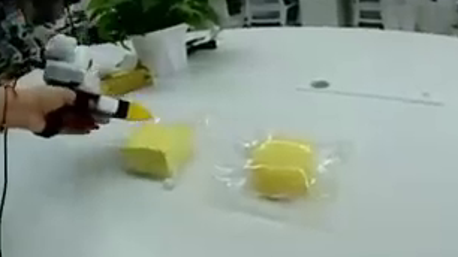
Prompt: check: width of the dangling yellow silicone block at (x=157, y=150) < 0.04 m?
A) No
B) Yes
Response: A

